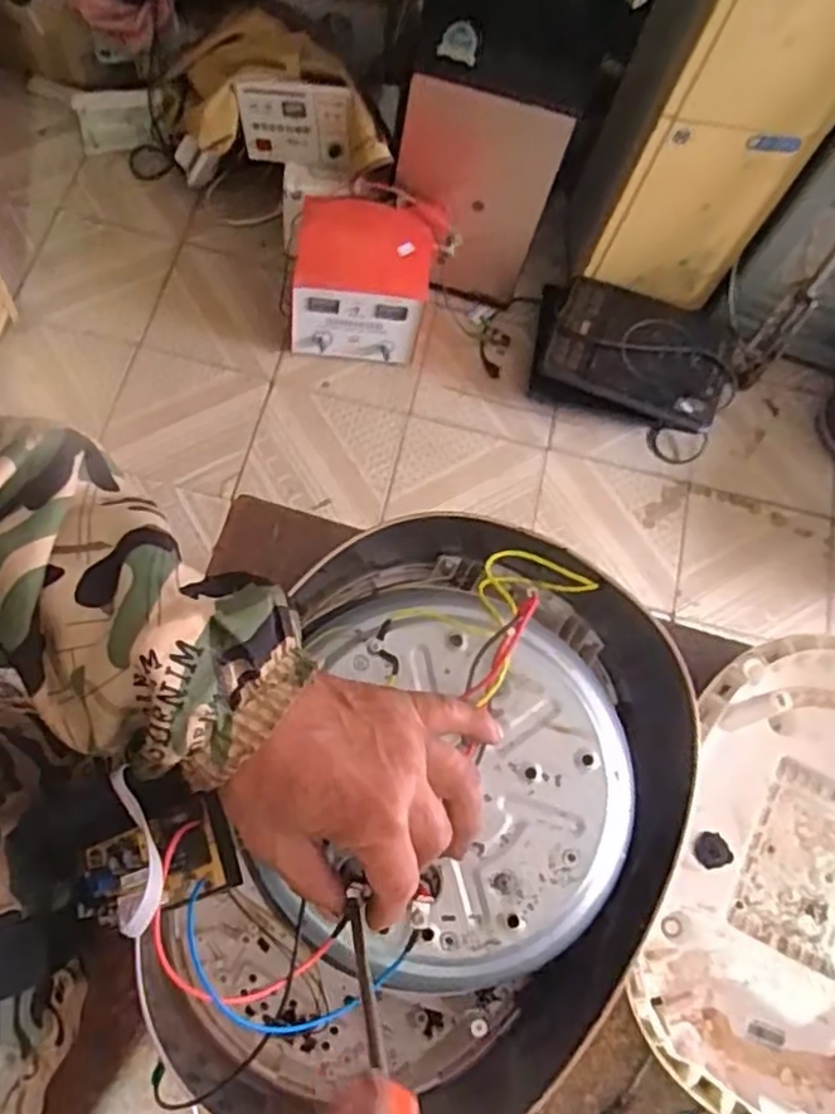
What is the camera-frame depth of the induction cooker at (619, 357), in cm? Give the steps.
Edges: (536, 331), (731, 384)
Actual size parallel to the image plane ~ 41.0 cm
Size in pixels = sqrt((731 - 536)**2 + (384 - 331)**2) = 202 px
Focal length ~ 770 px
Depth = focal length * actual size / size in pixels = 770 * 41.0 / 202 = 156.3 cm
